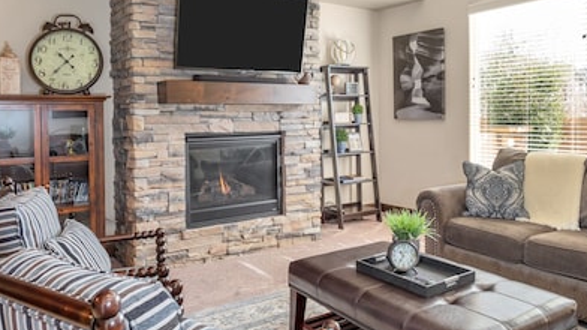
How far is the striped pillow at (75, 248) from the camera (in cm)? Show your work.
Endpoints: (48, 239), (112, 271)
Actual span ~ 29.7 cm
Apparent span = sqrt((112 - 48)**2 + (271 - 239)**2) = 72 px
Focal length ~ 500 px
Depth = focal length * actual span / apparent span = 500 * 29.7 / 72 = 206.2 cm
